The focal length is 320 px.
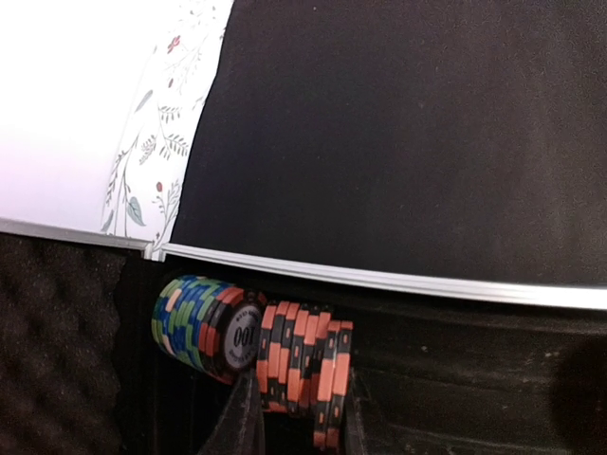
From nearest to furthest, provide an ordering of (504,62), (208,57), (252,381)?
(252,381) < (504,62) < (208,57)

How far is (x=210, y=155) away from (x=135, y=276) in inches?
3.26

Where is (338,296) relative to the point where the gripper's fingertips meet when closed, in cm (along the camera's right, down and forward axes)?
(1.3, -2.5, 2.2)

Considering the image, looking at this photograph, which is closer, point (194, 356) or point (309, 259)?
point (194, 356)

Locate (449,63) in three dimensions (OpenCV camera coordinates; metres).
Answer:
(0.065, -0.070, 0.119)

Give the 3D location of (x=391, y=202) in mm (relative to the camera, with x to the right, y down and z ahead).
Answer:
(36, -8, 125)

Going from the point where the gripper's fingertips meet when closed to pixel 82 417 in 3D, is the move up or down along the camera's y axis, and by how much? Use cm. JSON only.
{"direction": "down", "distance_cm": 3.7}

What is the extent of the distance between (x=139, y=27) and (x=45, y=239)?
0.24 meters

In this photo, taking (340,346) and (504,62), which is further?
(504,62)

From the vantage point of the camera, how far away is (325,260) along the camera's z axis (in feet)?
0.44

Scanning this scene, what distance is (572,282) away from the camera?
0.279 ft

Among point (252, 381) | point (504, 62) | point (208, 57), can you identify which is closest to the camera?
point (252, 381)

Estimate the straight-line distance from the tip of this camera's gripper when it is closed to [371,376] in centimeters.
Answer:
3.1

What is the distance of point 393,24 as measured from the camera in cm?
13.5

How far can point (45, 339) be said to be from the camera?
9.6cm

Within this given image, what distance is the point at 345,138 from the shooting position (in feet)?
0.46

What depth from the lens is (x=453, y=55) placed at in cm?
11.8

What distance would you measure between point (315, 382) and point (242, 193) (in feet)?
0.35

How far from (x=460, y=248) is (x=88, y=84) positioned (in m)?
0.29

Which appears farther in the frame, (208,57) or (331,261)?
(208,57)

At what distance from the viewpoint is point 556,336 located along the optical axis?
0.08 m

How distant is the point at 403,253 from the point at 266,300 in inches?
2.23

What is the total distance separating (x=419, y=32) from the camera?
12.8cm

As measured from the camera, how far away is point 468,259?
10.7 cm

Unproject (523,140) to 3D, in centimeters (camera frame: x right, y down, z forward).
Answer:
(8.5, -3.2, 10.1)

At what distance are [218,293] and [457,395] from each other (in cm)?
9.6

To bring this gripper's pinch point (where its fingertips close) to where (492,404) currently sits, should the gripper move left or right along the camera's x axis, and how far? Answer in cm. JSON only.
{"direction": "right", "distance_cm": 6.6}
